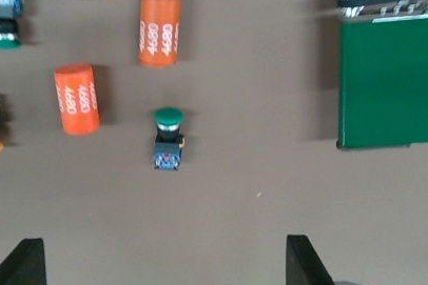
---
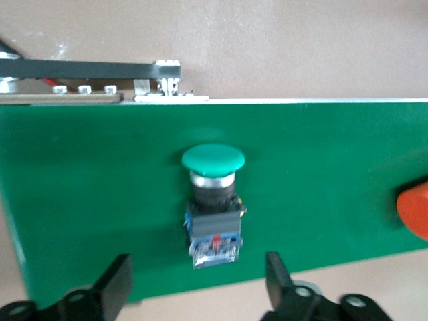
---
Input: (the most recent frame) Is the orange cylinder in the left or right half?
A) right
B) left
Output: A
